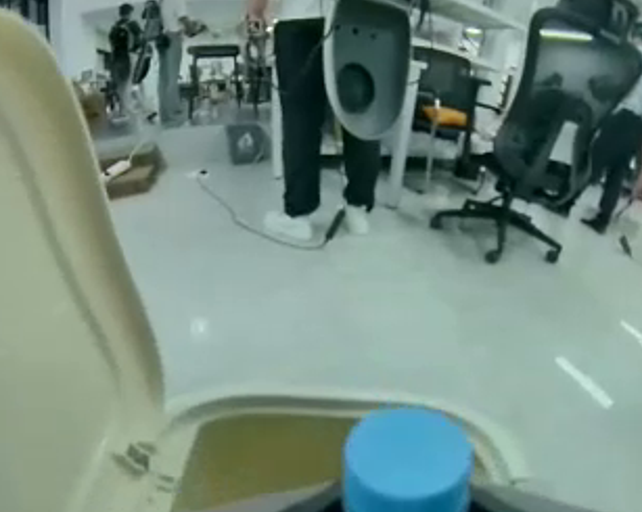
what depth is the spot at (x=224, y=297) at
A rough figure will do. I'd estimate 1.00 m.
Given the spot at (x=111, y=345) and the spot at (x=440, y=36), return the one closer to the camera. The spot at (x=111, y=345) is nearer the lens.
Of the spot at (x=235, y=485) and the spot at (x=325, y=364), which one is farther from the camera? The spot at (x=325, y=364) is more distant.
